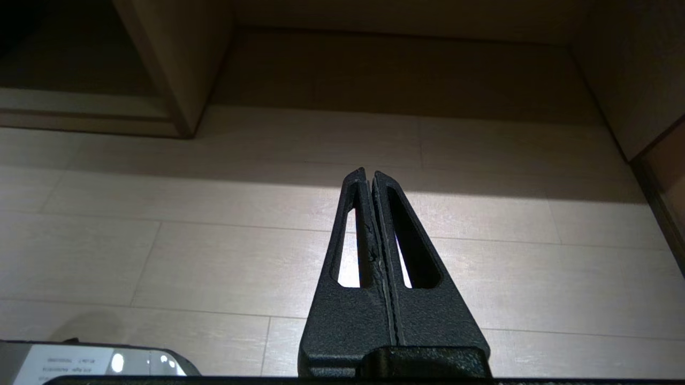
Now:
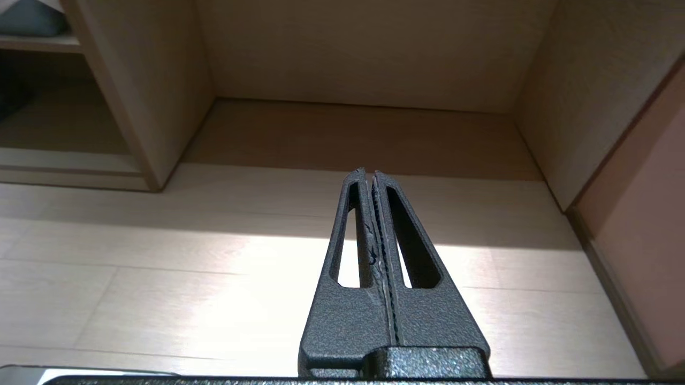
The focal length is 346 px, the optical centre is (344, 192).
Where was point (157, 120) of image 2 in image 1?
[183, 57]
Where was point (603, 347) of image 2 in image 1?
[667, 305]
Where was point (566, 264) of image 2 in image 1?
[630, 219]
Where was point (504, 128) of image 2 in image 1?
[561, 62]
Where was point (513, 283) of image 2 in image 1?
[573, 238]
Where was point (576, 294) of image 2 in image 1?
[639, 250]
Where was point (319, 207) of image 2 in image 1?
[364, 155]
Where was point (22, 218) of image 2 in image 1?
[51, 168]
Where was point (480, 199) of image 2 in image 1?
[536, 146]
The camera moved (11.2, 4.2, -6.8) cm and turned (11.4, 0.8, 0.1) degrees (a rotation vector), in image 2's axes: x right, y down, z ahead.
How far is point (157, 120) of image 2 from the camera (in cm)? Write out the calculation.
Match in image 1: (183, 57)
Lens distortion: small
Without the rotation = (183, 57) rotated by (-11.4, -0.8, -0.1) degrees = (186, 131)
Parallax in x = 186 - 157 = 29 px
Pixels from centre = 186 - 344 = -158 px
Depth = (focal length * move right - pixels from centre * move ahead) / parallax = (346 * 11.2 - (-158) * (-6.8)) / 29 = (3875.2 - 1074.4) / 29 = 2800.8 / 29 = 96.6 cm
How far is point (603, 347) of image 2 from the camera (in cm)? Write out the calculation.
Match in image 1: (667, 305)
Lens distortion: small
Without the rotation = (667, 305) rotated by (-11.4, -0.8, -0.1) degrees = (687, 385)
Parallax in x = 687 - 603 = 84 px
Pixels from centre = 687 - 344 = 343 px
Depth = (focal length * move right - pixels from centre * move ahead) / parallax = (346 * 11.2 - 343 * (-6.8)) / 84 = (3875.2 - (-2332.4)) / 84 = 6207.6 / 84 = 73.9 cm
